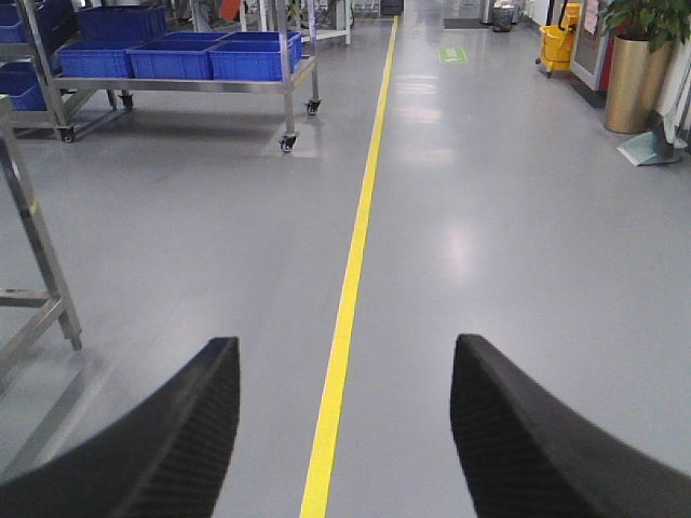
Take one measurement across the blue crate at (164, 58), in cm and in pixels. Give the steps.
Actual size ≈ 45.3 cm
Edge pixels: (131, 58), (208, 60)
Size in pixels = √((208 - 131)² + (60 - 58)²) = 77 px
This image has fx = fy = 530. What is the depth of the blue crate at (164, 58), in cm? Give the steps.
Distance from the camera = focal length × actual size / size in pixels = 530 × 45.3 / 77 = 311.8 cm
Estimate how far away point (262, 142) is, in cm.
324.8
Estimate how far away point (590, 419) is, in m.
1.399
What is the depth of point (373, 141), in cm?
322.7
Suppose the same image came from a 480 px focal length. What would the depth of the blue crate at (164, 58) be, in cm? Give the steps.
Distance from the camera = focal length × actual size / size in pixels = 480 × 45.3 / 77 = 282.4 cm
